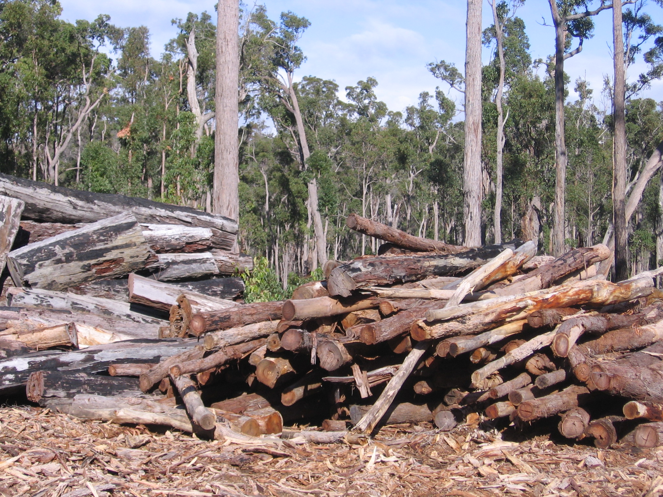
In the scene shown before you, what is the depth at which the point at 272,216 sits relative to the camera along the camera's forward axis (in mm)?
45344

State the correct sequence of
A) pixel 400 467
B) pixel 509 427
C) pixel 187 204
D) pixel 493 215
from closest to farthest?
pixel 400 467, pixel 509 427, pixel 187 204, pixel 493 215

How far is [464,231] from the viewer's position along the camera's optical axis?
1091 centimetres

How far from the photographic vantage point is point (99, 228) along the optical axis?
7.32 metres

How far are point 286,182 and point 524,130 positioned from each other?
17.4 m

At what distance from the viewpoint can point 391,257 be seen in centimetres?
554

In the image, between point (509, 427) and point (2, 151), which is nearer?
point (509, 427)

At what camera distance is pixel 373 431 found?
5051 mm

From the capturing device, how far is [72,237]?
7.17 meters

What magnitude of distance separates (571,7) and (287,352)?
21.8m

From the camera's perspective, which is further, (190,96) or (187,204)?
(190,96)

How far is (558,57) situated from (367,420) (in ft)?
62.5

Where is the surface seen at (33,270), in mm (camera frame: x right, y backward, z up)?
(-3723, -6930, -277)

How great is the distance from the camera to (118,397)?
5133mm

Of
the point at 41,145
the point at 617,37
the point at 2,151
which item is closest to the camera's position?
the point at 617,37

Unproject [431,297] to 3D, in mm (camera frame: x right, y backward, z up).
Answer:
(933, -5168, -457)

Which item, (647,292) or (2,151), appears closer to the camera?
(647,292)

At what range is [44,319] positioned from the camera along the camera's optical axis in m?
6.48

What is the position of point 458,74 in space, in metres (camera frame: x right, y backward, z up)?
(8.00, -34.94, 10.93)

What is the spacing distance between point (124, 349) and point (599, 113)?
4380 cm

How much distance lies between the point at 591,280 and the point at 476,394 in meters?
1.87

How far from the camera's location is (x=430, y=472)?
408cm

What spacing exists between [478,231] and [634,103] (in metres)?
33.2
